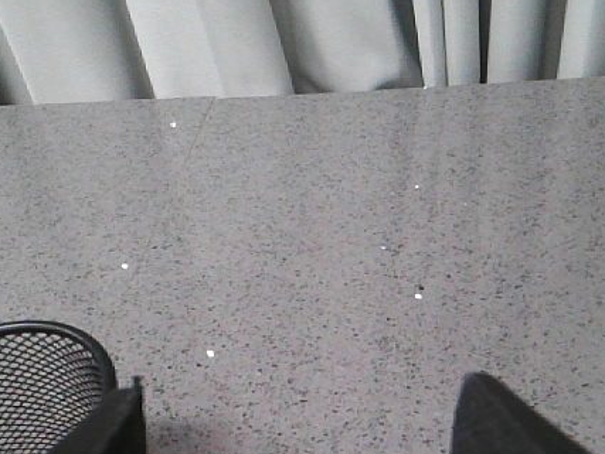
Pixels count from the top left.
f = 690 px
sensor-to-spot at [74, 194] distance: 524 millimeters
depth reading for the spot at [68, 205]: 513 millimeters
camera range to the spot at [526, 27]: 570 millimeters
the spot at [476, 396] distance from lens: 102 millimeters
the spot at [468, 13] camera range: 570 millimeters
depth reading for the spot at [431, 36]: 580 millimeters
